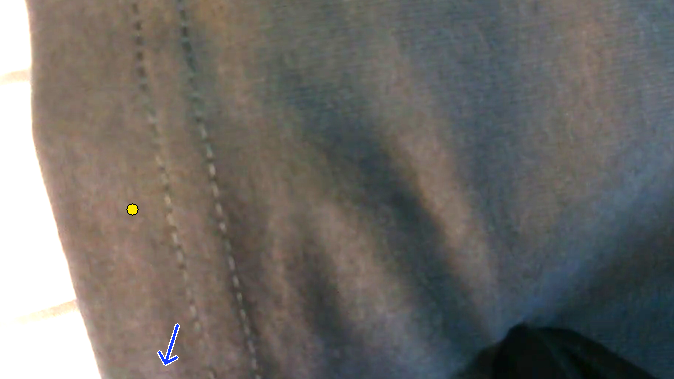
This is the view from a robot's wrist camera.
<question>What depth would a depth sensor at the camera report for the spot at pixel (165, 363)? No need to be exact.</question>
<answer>About 4 in</answer>
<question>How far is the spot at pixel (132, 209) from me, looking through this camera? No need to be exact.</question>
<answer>About 4 in</answer>
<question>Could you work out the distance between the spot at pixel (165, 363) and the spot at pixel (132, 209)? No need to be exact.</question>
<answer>About 1 in</answer>
